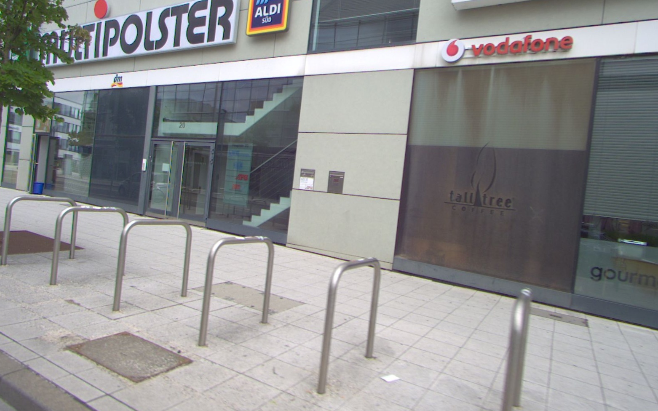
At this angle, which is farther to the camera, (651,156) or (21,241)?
(21,241)

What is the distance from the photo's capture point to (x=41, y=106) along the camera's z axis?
6576mm

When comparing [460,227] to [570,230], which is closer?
[570,230]

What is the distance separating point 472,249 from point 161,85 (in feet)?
31.1

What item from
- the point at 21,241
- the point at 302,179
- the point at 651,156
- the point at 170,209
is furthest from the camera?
the point at 170,209

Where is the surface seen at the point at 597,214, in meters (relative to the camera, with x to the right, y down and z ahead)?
(4.15, 0.13, 6.51)

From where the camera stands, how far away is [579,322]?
601 centimetres

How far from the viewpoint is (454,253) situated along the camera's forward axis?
7589 millimetres

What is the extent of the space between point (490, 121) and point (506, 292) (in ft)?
9.28

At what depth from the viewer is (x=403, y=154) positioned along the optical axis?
8.08 meters

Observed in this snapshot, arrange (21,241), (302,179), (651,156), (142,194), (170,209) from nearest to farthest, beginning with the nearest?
(651,156), (21,241), (302,179), (142,194), (170,209)

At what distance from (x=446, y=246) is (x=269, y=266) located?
3.23 metres

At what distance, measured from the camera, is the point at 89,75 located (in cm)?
1380

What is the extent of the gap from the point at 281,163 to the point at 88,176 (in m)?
7.25

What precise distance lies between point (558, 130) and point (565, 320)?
9.48ft

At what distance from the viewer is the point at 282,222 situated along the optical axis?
429 inches

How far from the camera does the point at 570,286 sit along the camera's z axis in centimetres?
664

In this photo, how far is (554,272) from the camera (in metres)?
6.78

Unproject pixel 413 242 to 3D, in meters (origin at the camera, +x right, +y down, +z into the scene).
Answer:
(1.62, 0.67, 7.96)

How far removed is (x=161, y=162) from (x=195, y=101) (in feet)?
7.52

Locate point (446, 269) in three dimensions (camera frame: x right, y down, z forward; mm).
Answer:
(2121, 1113, 7564)

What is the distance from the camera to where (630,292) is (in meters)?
6.26

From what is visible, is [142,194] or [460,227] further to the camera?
[142,194]
